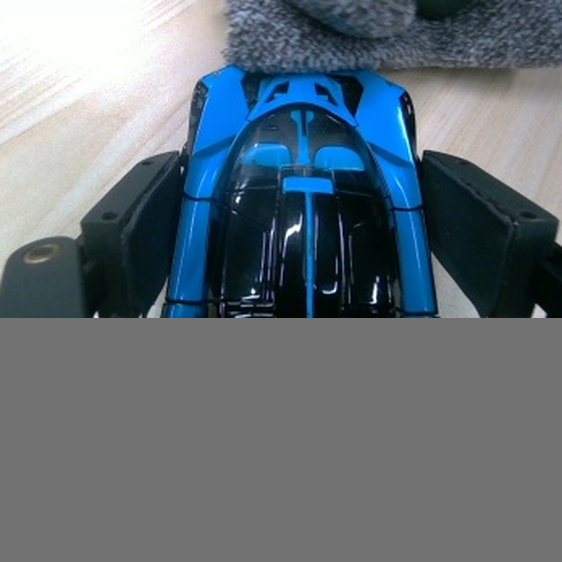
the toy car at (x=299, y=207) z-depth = 7.0 cm
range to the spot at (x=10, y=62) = 13.4 cm
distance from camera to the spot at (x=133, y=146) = 12.2 cm
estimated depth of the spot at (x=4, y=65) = 13.4 cm
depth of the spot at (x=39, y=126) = 12.2 cm
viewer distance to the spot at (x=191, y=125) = 9.2 cm
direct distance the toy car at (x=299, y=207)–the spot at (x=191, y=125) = 4.0 cm
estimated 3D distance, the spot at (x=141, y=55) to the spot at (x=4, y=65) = 5.4 cm
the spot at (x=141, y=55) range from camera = 14.1 cm
